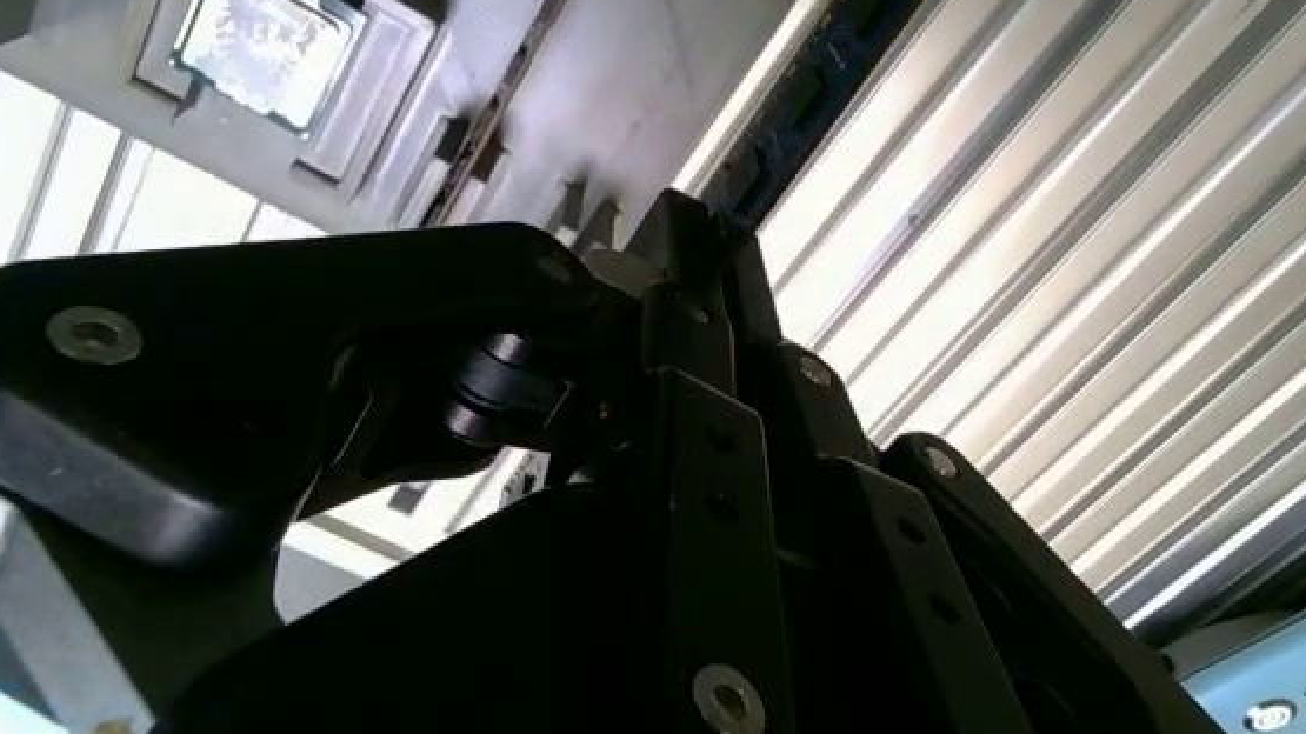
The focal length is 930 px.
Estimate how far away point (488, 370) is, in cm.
10.4
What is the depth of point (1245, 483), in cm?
31.8
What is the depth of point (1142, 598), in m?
0.345
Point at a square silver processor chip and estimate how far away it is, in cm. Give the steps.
Location: (269, 41)
Opposite edges: (195, 0), (340, 73)
Span in the image = √((340 − 195)² + (73 − 0)²) = 162 px
Physical span ≈ 3.6 cm
Depth = focal length × physical span ÷ span in the image = 930 × 3.6 ÷ 162 = 20.7 cm
